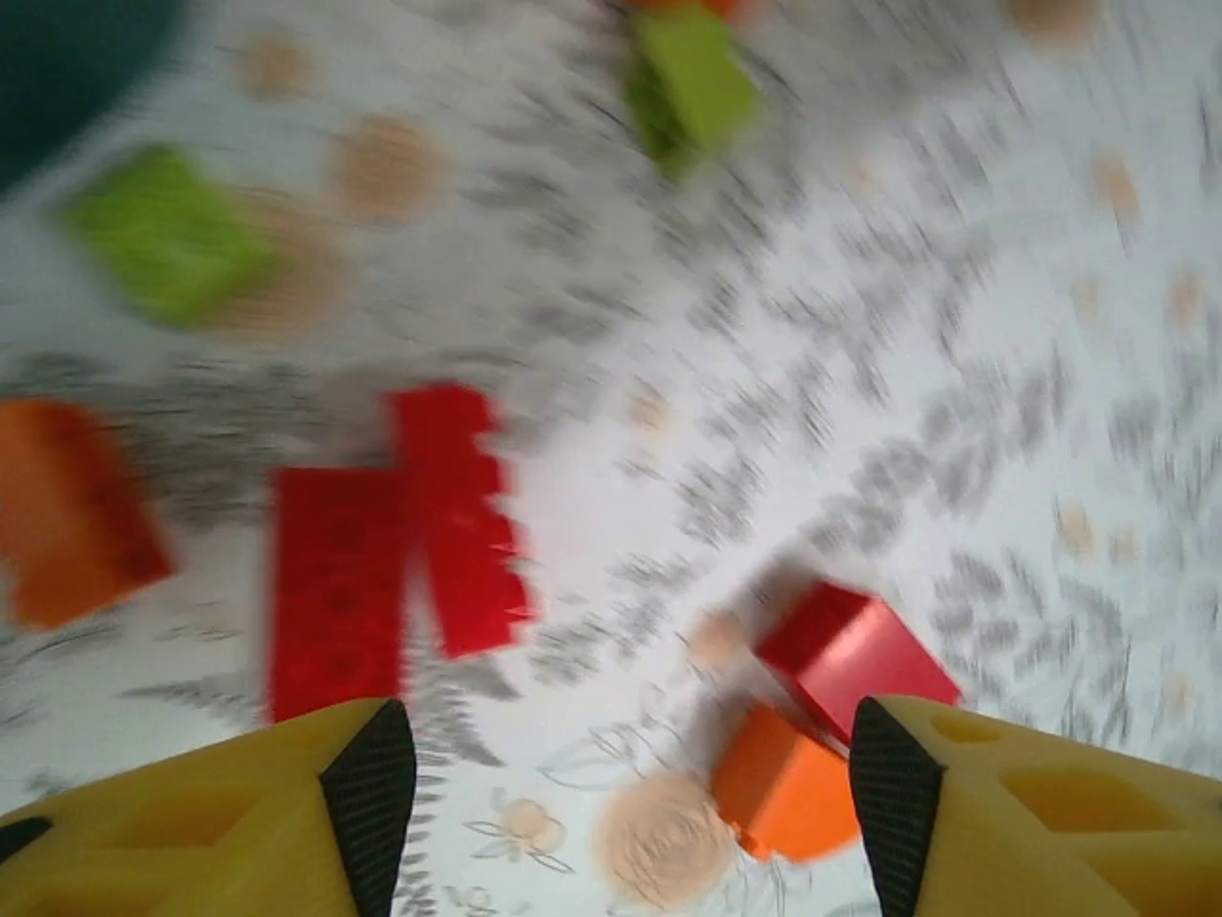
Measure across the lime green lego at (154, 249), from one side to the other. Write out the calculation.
Actual size ≈ 3.1 cm
Edge pixels: (117, 280), (223, 193)
Size in the image = √((223 - 117)² + (280 - 193)²) = 137 px
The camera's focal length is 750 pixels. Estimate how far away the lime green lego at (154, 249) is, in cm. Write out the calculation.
Depth = focal length · actual size / size in the image = 750 · 3.1 / 137 = 17.0 cm
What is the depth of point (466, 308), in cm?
20.4
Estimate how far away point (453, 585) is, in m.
0.17
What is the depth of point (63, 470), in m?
0.16
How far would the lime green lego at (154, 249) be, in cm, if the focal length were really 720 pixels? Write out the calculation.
Depth = focal length · actual size / size in the image = 720 · 3.1 / 137 = 16.3 cm
